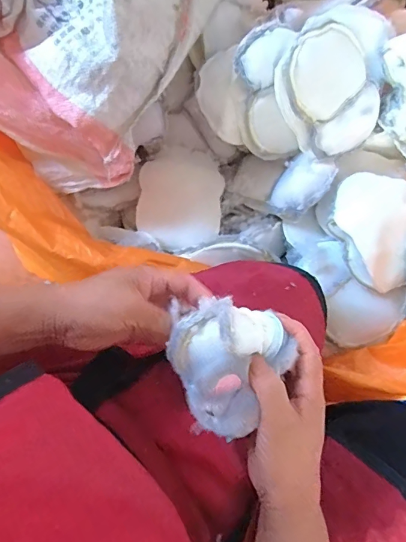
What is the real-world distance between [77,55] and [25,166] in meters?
0.191

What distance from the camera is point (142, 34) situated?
0.484m

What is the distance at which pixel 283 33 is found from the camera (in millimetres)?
549

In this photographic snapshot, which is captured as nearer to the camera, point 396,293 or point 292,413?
point 292,413

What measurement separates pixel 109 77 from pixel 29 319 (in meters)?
0.319

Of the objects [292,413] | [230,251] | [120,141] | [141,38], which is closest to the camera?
[292,413]

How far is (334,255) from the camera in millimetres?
622

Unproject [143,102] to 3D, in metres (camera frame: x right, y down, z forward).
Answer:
(-0.079, -0.223, 0.531)

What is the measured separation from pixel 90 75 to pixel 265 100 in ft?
0.786

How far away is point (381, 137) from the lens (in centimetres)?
61.2

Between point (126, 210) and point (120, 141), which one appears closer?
point (120, 141)

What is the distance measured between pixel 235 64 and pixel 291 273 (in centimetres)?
30.5

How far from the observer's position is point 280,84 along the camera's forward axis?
1.788 feet

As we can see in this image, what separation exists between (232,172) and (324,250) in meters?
0.217

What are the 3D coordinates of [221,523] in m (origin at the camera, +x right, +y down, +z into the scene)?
(0.018, 0.243, 0.387)

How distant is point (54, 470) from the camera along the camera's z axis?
22.4 centimetres

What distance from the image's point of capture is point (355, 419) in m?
0.484

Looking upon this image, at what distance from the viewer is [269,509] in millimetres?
310

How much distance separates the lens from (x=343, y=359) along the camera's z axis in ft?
1.988

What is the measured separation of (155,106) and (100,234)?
0.750 feet

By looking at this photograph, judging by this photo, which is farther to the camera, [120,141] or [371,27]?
[371,27]

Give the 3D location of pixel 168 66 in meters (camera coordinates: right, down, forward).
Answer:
(-0.045, -0.267, 0.525)

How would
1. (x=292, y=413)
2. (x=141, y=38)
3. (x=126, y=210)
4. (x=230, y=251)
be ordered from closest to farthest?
(x=292, y=413), (x=141, y=38), (x=230, y=251), (x=126, y=210)
